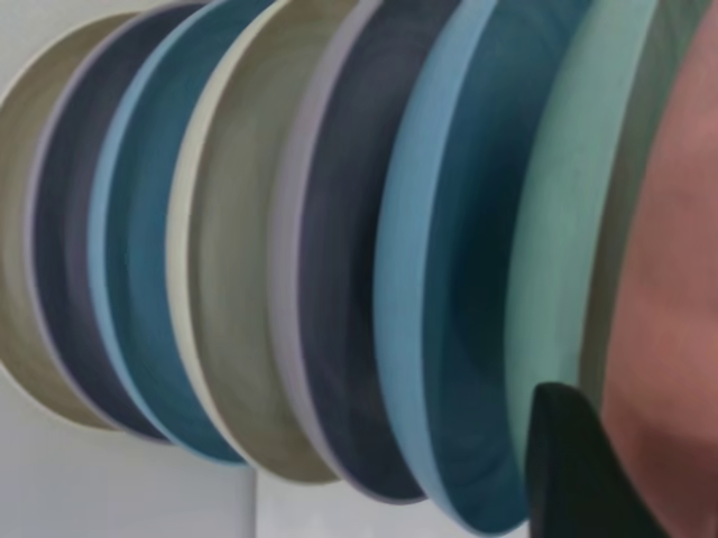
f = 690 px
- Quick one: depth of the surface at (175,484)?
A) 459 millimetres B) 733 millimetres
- A
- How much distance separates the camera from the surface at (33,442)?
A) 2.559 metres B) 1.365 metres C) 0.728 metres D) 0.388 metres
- D
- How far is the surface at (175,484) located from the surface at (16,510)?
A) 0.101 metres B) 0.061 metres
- A
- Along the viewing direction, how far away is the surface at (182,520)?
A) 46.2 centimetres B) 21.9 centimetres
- A
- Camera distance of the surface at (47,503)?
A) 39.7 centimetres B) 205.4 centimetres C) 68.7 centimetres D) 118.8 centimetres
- A
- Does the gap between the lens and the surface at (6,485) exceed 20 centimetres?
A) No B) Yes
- B
